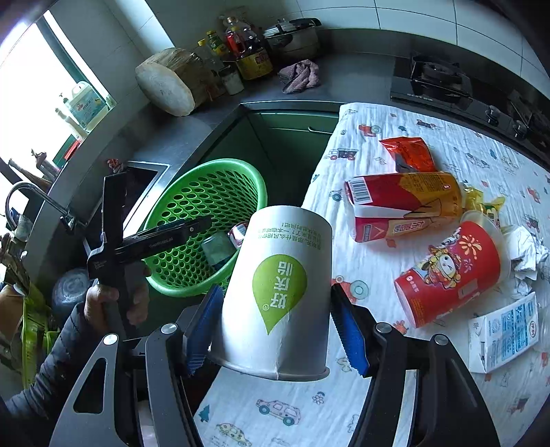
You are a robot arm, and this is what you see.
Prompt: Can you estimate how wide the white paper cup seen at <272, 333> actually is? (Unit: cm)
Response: ~5.0cm

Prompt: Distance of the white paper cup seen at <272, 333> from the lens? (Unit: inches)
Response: ~3.1in

